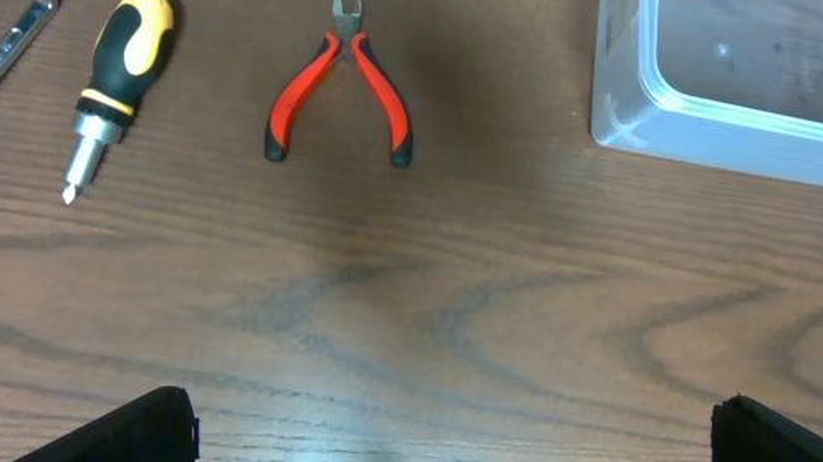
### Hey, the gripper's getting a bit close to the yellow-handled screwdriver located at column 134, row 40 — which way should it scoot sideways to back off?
Right

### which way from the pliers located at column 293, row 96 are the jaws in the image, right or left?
Right

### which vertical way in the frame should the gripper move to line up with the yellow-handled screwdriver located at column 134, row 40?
Up

